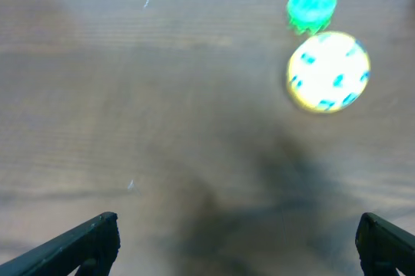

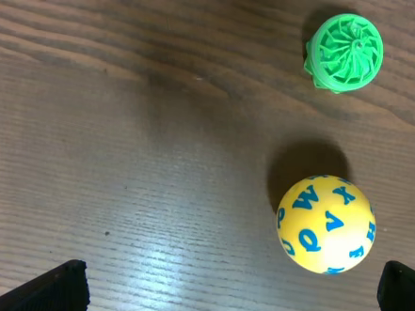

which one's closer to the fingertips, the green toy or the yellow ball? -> yellow ball
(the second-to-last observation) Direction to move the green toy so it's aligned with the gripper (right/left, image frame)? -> left
